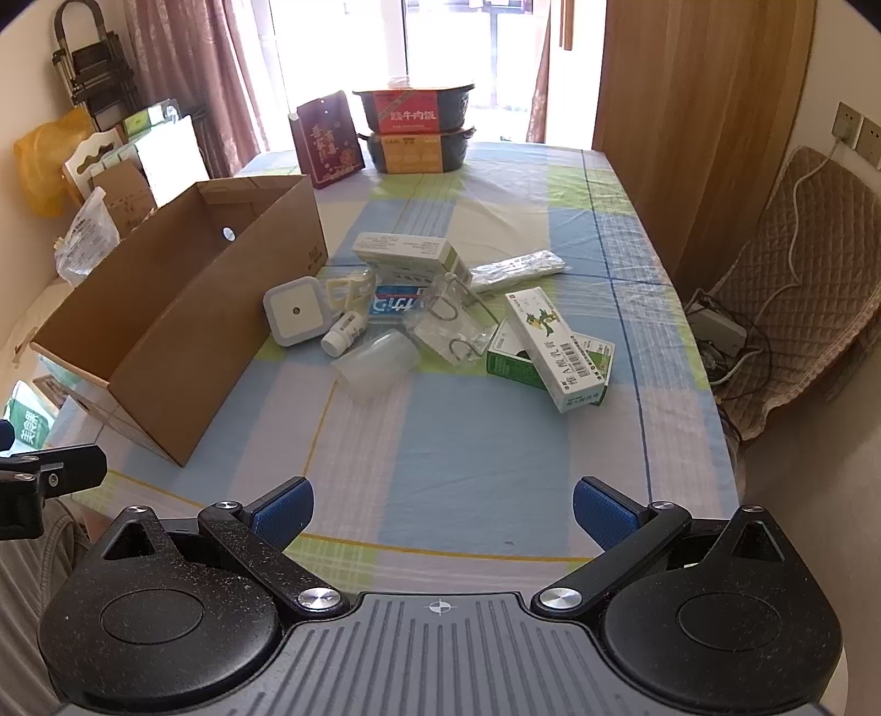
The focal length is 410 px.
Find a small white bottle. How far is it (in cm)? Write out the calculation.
Location: (350, 326)
Edge pixels: (327, 352), (360, 314)
Span in the image = √((360 - 327)² + (352 - 314)²) = 50 px
Real span ≈ 5.3 cm
Distance = focal length · real span / span in the image = 410 · 5.3 / 50 = 43.5 cm
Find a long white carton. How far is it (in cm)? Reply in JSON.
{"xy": [573, 381], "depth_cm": 31.3}
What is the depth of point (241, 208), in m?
0.490
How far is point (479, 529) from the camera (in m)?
0.304
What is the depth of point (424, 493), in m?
0.324
